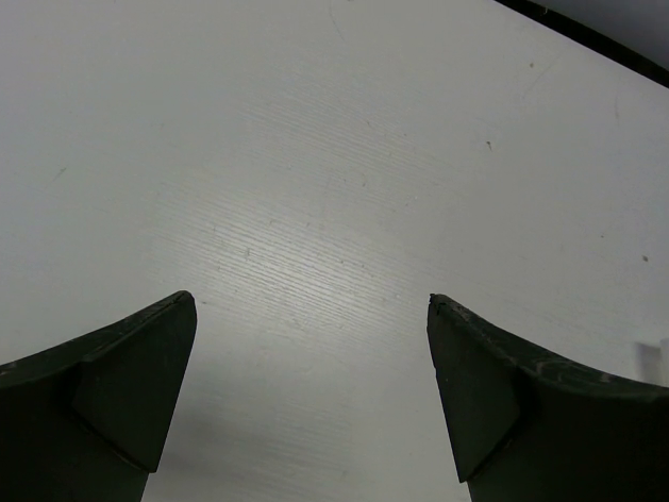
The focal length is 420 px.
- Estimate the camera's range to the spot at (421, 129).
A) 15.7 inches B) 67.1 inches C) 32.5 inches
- A
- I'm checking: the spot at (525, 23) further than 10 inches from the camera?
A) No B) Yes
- B
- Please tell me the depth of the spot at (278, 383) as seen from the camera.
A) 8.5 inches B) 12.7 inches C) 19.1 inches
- B
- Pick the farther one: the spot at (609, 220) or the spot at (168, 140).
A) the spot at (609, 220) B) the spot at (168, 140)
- A
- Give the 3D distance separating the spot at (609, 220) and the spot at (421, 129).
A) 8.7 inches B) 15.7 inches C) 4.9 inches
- A
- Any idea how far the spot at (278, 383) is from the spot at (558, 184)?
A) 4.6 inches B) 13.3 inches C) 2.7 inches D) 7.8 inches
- B
